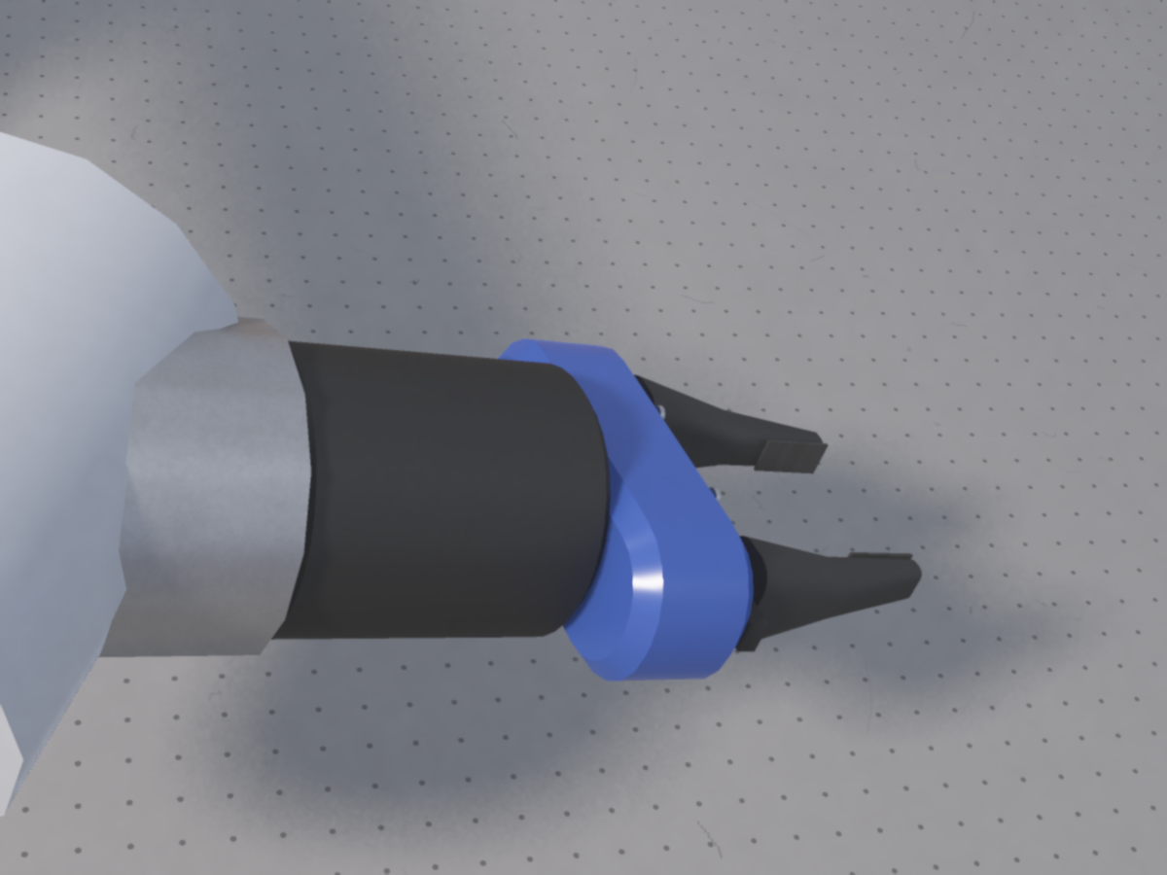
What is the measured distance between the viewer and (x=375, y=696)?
534mm

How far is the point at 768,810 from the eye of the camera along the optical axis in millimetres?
534

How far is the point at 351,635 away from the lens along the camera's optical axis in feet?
1.25

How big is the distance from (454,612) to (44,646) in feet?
0.34

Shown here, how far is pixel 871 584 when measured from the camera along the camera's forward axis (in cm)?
43.2

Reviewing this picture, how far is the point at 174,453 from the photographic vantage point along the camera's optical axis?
0.33 metres

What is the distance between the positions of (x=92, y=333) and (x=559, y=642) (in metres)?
0.27

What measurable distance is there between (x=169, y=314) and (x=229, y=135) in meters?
0.39

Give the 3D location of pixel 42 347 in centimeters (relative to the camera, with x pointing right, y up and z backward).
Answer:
(-10.3, 1.7, -31.8)

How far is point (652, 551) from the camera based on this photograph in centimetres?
38.2

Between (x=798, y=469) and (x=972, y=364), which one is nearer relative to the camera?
(x=798, y=469)

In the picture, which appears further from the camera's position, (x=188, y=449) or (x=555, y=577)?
(x=555, y=577)

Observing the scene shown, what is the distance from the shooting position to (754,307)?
0.71 m

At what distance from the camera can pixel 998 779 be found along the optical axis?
561mm

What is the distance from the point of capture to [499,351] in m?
0.66

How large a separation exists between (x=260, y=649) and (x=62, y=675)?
5.8 centimetres

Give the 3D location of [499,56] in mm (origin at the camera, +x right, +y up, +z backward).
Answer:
(-40, 182, -802)

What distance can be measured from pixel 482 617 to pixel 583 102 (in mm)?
450

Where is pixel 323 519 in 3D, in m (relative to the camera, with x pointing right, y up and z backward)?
(-0.055, -0.017, -0.353)

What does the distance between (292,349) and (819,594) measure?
145 millimetres

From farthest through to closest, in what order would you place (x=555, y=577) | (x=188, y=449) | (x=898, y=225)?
(x=898, y=225), (x=555, y=577), (x=188, y=449)

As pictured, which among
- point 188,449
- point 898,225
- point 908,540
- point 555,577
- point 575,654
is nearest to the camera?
point 188,449
